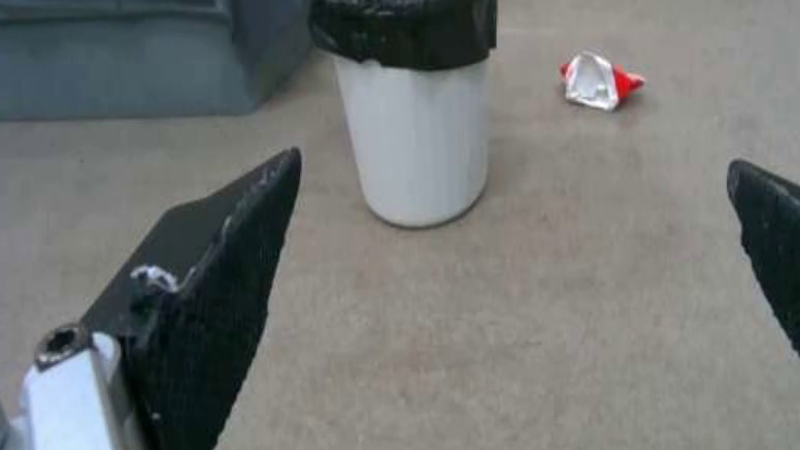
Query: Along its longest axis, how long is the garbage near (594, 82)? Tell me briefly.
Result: I'd say 127 millimetres.
